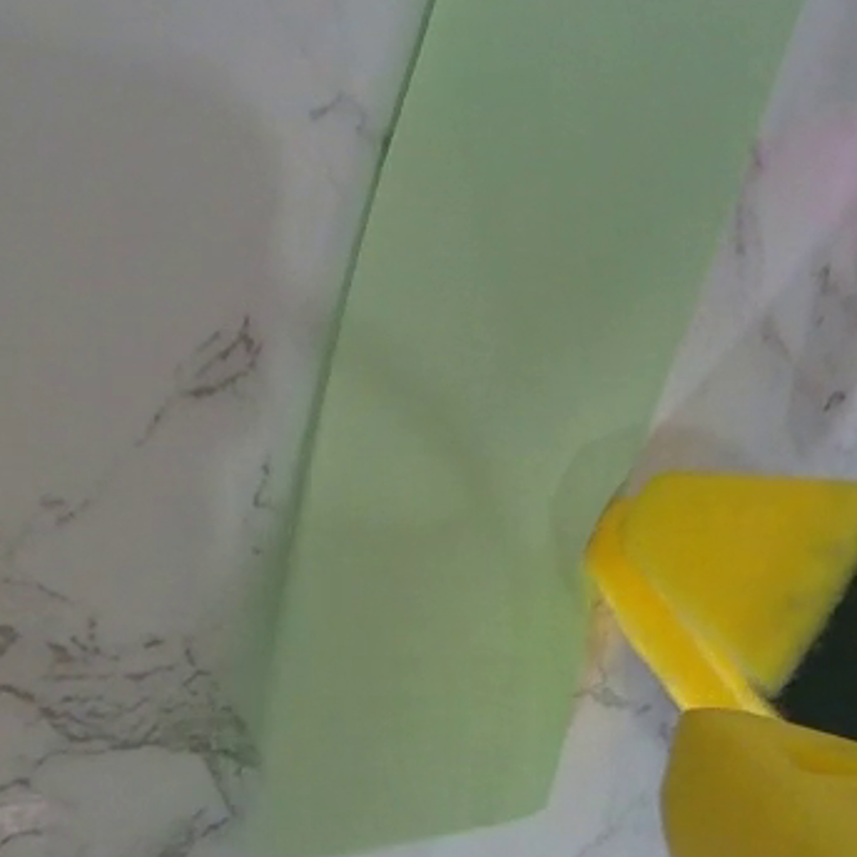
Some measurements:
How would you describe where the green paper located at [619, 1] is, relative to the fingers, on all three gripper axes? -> 0.05 metres to the right; 0.06 metres up; 0.12 metres forward
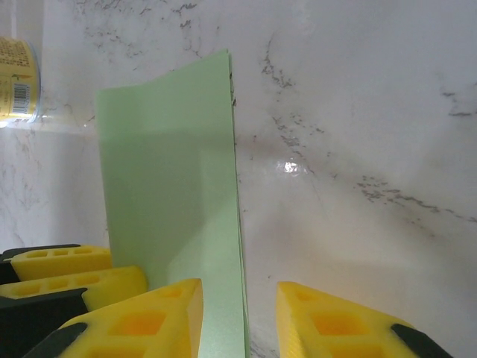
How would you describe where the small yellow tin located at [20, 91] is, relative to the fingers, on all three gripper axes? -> 0.19 metres to the left; 0.04 metres up; 0.19 metres forward
